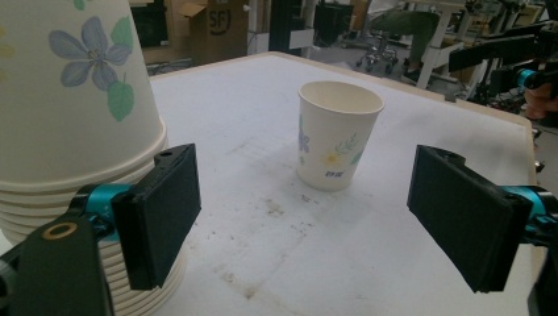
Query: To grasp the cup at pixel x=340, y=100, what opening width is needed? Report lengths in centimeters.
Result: 5.5 cm
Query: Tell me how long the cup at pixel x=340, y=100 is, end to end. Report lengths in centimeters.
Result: 9.9 cm
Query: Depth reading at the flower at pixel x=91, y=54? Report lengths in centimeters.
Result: 8.8 cm
